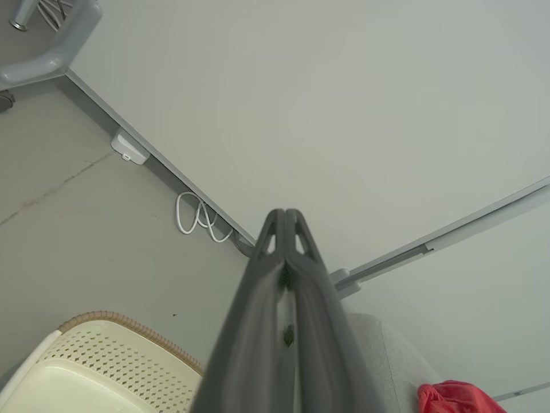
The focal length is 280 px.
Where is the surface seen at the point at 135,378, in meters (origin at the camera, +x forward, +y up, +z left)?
(0.482, -0.288, 0.233)

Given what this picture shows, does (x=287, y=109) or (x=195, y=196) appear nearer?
(x=287, y=109)

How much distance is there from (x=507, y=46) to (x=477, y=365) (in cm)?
131.1

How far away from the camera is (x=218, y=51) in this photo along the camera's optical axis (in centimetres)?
61.7

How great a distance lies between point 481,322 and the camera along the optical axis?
1033 millimetres

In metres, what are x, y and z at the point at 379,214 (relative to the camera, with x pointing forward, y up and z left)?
(0.812, -0.023, -0.309)

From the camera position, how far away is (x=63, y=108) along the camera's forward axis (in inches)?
27.87

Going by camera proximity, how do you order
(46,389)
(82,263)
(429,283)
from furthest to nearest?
(429,283), (82,263), (46,389)

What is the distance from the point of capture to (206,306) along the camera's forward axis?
2.441ft

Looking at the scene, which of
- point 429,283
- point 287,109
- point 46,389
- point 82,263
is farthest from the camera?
point 429,283

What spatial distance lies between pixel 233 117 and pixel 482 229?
0.788 m

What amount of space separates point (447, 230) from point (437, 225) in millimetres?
37

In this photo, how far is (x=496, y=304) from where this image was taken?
966 mm

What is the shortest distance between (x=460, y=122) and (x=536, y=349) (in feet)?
3.744

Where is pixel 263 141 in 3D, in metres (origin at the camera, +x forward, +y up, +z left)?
(0.724, 0.169, 0.029)

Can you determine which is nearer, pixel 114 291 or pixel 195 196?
pixel 114 291

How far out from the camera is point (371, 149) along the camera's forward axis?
27.71 inches

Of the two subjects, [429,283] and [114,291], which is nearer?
[114,291]

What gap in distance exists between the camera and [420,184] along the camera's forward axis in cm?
74.5

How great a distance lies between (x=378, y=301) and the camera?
1.030 m

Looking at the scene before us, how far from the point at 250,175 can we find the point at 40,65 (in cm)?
53.1

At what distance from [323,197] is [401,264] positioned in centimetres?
37.2

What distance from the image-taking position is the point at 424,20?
53.6cm
